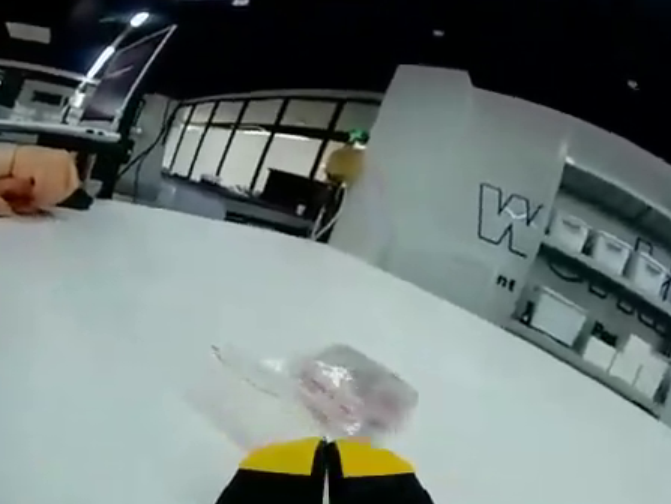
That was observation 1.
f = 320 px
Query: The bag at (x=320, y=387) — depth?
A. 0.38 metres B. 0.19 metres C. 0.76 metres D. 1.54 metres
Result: B
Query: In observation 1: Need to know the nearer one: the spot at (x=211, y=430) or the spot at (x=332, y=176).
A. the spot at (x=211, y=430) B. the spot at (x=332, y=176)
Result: A
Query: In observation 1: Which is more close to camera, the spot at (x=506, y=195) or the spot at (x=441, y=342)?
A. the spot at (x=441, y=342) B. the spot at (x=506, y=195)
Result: A
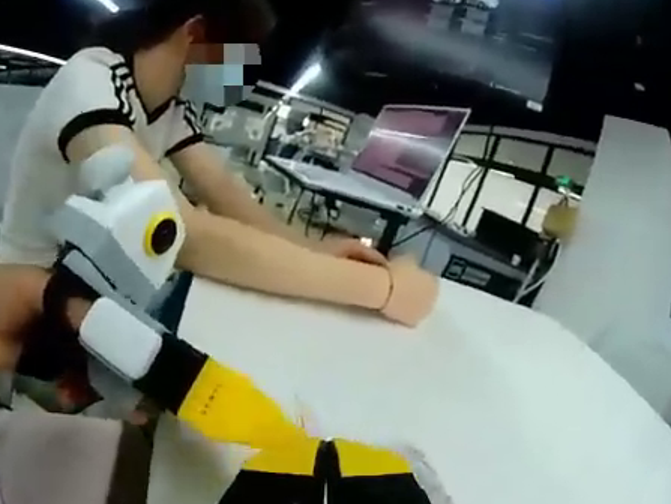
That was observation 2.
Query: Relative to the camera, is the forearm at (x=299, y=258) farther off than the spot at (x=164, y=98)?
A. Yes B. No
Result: B
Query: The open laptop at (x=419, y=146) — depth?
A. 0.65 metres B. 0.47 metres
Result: A
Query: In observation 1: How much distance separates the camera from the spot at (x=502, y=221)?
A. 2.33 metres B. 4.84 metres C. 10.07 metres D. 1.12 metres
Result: A
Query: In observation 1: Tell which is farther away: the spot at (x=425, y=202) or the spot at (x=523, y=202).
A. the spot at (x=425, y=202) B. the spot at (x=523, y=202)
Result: A
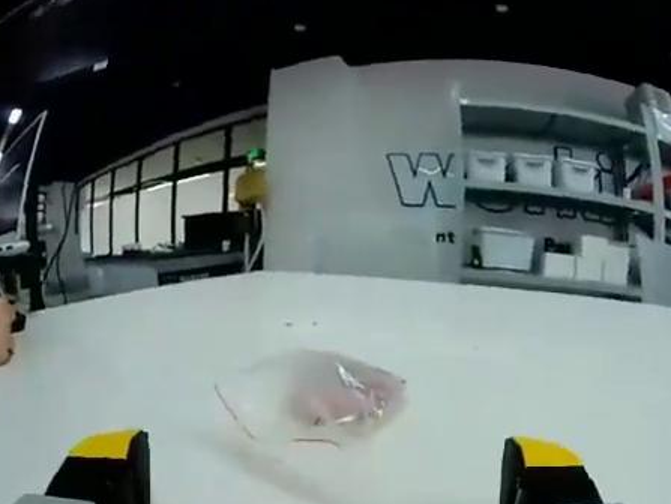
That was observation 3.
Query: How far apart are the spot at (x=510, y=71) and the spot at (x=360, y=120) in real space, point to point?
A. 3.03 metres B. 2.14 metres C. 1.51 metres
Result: C
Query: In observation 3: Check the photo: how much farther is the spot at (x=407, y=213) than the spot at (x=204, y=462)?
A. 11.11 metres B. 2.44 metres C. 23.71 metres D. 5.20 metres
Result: B
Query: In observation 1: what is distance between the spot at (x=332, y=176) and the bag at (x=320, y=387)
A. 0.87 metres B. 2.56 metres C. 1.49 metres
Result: B
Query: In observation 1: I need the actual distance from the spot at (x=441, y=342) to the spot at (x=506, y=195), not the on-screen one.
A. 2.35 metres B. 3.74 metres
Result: A
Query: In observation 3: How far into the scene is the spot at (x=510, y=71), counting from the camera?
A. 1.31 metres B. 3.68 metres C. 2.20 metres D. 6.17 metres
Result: C
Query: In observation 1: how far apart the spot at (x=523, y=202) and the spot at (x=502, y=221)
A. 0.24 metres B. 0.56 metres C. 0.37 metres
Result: A
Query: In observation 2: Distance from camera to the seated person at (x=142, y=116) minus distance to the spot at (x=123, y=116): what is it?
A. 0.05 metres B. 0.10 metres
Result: B
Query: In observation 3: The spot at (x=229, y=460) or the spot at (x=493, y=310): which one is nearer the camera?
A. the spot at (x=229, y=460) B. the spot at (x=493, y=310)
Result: A
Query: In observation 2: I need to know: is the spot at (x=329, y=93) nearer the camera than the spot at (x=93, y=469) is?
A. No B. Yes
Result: A
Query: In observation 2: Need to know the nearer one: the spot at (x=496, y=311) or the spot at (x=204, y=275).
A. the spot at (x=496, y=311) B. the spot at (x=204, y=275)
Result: B
